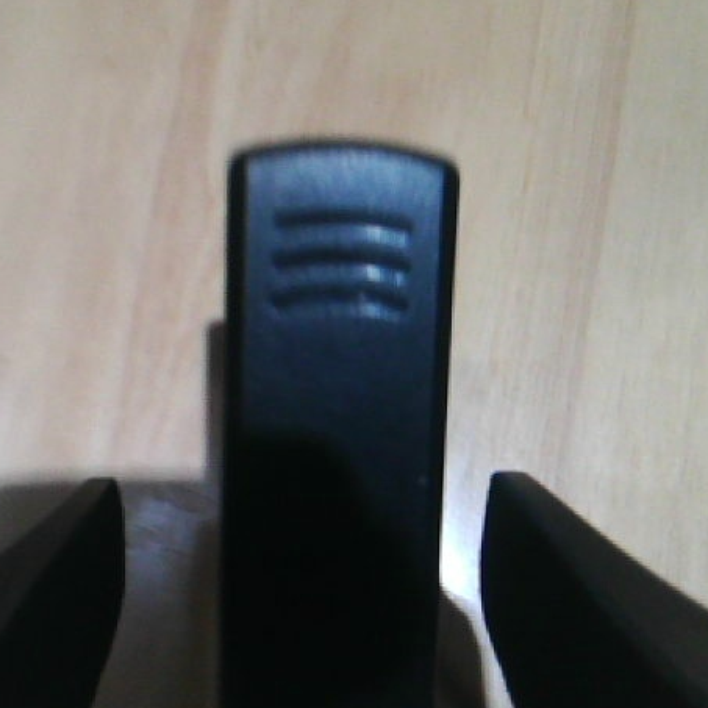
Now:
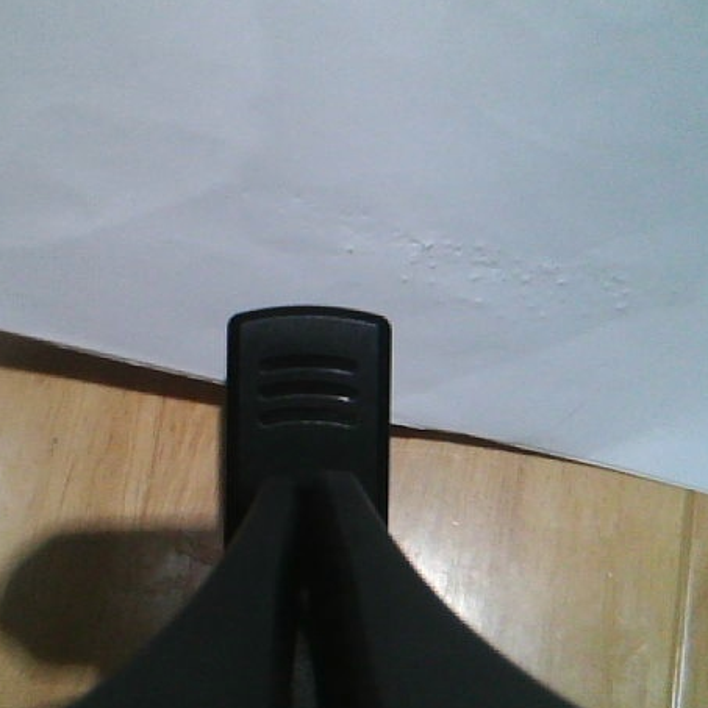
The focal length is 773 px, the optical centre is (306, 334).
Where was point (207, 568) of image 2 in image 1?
[193, 517]
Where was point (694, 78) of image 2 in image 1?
out of view
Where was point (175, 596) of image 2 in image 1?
[156, 549]
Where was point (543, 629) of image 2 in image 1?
hidden
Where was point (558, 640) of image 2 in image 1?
hidden
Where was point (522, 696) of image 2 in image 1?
on the gripper
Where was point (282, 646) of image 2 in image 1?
on the gripper
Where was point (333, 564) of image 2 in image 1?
on the gripper
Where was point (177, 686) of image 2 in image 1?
on the gripper
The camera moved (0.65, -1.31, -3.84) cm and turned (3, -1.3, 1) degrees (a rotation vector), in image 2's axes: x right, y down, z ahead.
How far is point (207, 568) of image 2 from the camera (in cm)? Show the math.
In image 1: (193, 517)
Lens distortion: small
Without the rotation = (193, 517) rotated by (-3, 1.3, -1) degrees = (213, 562)
Shift in x = 213 - 207 = 6 px, too small to triangulate
Depth ≈ 20.8 cm
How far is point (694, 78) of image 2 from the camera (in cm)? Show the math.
In image 1: out of view, so can't triangulate
Depth ≈ 26.9 cm
